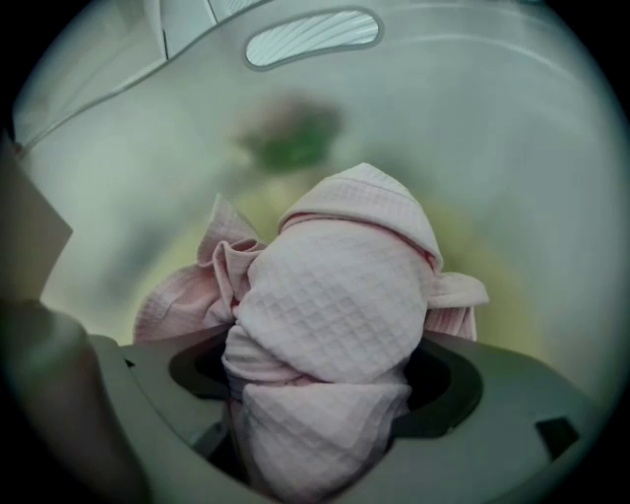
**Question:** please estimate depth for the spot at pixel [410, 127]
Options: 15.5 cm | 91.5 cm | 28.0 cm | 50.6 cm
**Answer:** 15.5 cm

